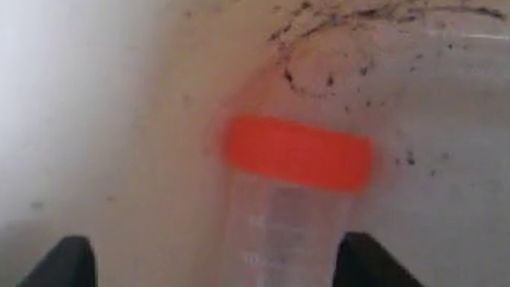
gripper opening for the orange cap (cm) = 1.4
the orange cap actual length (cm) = 3.6
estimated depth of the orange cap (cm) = 16.3
